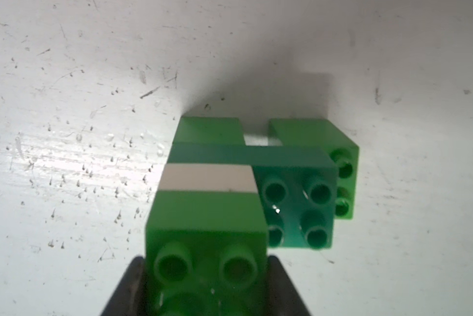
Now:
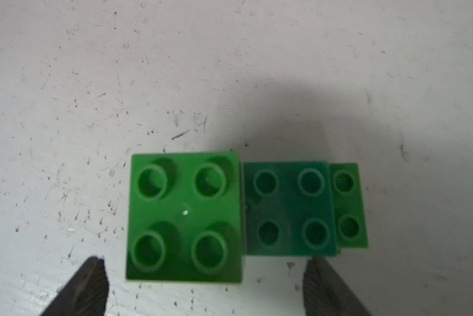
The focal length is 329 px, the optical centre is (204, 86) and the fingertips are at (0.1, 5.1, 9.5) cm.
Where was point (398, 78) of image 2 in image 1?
[385, 17]
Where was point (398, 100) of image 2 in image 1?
[381, 41]
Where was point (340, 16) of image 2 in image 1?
out of view
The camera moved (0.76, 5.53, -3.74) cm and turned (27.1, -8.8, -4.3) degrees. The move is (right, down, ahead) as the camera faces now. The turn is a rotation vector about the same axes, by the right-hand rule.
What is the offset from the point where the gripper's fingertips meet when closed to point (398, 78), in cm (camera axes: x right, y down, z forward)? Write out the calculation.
Same point in image 1: (385, 17)
Lens distortion: small
With the camera's turn undone = (385, 17) rotated by (-27.1, 8.8, 4.3) degrees = (463, 195)
Parallax in y = 195 - 78 = 117 px
Pixels from centre = 195 - 86 = 109 px
Depth = (focal length * move down - pixels from centre * move ahead) / parallax = (329 * 5.53 - 109 * (-3.74)) / 117 = (1819.37 - (-407.66)) / 117 = 2227.03 / 117 = 19.0 cm
Right of the camera = (x - centre x) * depth / focal length = (398 - 204) * 19.0 / 329 = 11.2 cm
Down from the camera = (y - centre y) * depth / focal length = (78 - 86) * 19.0 / 329 = -0.5 cm
From the fingertips = (right, down, depth) - fingertips = (11.2, -0.5, 19.0) - (0.1, 5.1, 9.5) = (11.1, -5.6, 9.5) cm
If I closed now, would that point be between the fingertips? no
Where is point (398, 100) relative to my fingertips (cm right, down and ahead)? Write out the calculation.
Same point in image 1: (381, 41)
Lens distortion: small
With the camera's turn undone = (381, 41) rotated by (-27.1, 8.8, 4.3) degrees = (465, 224)
Parallax in y = 224 - 100 = 124 px
Pixels from centre = 224 - 86 = 138 px
Depth = (focal length * move down - pixels from centre * move ahead) / parallax = (329 * 5.53 - 138 * (-3.74)) / 124 = (1819.37 - (-516.12)) / 124 = 2335.49 / 124 = 18.8 cm
Right of the camera = (x - centre x) * depth / focal length = (398 - 204) * 18.8 / 329 = 11.1 cm
Down from the camera = (y - centre y) * depth / focal length = (100 - 86) * 18.8 / 329 = 0.8 cm
From the fingertips = (right, down, depth) - fingertips = (11.1, 0.8, 18.8) - (0.1, 5.1, 9.5) = (11.0, -4.3, 9.3) cm
If I closed now, would that point be between the fingertips? no
